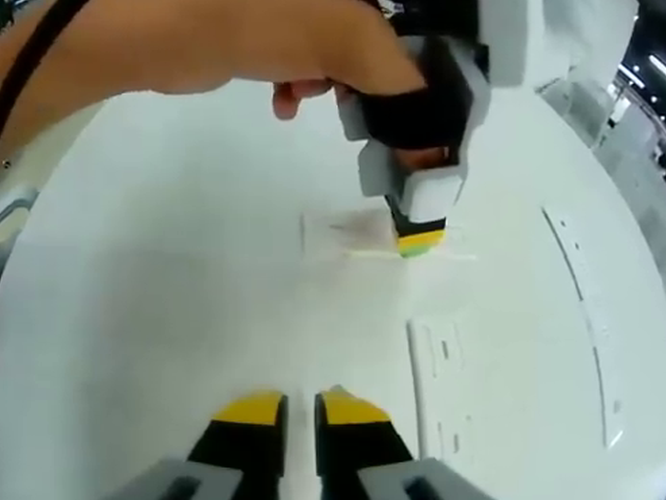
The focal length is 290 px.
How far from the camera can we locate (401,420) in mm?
132

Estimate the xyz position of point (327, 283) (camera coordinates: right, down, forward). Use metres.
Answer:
(-0.003, 0.020, 0.170)

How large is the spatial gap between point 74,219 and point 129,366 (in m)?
0.133

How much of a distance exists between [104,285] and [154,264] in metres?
0.038

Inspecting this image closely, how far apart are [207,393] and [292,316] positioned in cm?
6.3

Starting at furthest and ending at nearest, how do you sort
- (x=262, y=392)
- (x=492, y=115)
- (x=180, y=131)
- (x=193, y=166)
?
(x=492, y=115) → (x=180, y=131) → (x=193, y=166) → (x=262, y=392)

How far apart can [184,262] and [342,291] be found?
9.8 centimetres

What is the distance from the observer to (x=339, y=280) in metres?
0.172

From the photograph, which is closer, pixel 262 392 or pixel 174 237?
pixel 262 392

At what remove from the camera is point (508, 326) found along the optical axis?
0.579 ft

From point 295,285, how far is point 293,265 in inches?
0.54

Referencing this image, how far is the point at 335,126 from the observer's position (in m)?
0.264

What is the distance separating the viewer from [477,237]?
0.217 meters

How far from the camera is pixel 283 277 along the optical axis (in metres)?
0.166

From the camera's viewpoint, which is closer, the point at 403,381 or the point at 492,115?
the point at 403,381

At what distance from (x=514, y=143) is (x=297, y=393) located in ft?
1.431

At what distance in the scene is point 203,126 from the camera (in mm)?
235

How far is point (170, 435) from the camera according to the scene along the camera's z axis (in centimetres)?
10.4

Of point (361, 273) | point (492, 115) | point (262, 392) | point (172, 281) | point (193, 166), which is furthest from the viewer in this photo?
point (492, 115)

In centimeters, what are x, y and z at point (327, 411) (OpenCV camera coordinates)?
(0.0, 5.6, 8.8)

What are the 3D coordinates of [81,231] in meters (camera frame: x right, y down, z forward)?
(-0.185, -0.015, 0.151)

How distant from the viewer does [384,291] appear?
17.4 cm

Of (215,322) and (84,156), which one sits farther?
(84,156)
